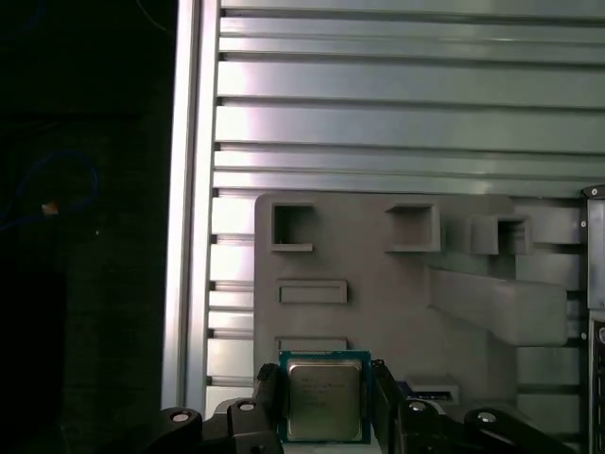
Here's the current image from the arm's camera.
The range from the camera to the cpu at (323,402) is 0.142 m.
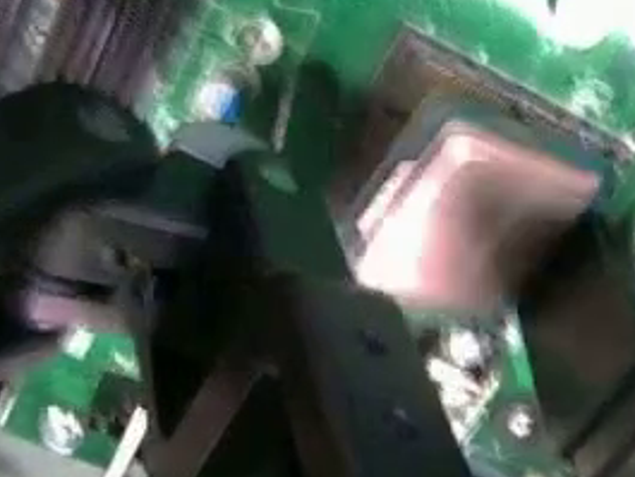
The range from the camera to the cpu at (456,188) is 0.134 m.
